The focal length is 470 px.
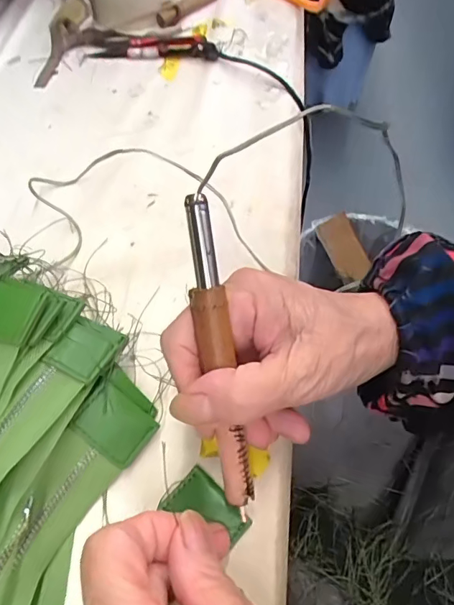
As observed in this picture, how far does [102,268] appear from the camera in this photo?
0.928ft

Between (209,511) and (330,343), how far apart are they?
92 millimetres

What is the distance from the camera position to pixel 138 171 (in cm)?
31.7

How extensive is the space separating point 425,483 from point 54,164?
33.4 cm

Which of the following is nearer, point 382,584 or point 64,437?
point 64,437

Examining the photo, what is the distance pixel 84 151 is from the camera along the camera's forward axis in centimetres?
34.1

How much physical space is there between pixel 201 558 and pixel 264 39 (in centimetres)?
37.7

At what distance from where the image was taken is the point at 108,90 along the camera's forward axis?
0.372 m

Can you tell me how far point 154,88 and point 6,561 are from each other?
32.3cm

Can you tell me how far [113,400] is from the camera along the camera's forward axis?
21.9 centimetres

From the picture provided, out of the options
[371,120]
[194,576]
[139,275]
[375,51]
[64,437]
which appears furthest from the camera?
[371,120]

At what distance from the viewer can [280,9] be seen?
39.5cm

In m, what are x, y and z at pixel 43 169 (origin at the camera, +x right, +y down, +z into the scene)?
(-0.132, -0.096, 0.340)

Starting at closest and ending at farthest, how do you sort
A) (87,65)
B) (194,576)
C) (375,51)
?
(194,576), (87,65), (375,51)

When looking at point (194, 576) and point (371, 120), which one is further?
point (371, 120)

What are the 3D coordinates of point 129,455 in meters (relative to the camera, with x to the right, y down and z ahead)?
(-0.045, 0.071, 0.219)

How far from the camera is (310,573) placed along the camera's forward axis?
0.302 metres

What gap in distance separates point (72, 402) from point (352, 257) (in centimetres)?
69.1

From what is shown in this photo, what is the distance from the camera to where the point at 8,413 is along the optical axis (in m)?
0.194

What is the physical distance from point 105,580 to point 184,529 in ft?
0.120

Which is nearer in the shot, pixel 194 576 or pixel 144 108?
pixel 194 576

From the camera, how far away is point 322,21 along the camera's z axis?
0.864m

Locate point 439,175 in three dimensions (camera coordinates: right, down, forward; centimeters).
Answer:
(61.8, -36.8, 136.8)
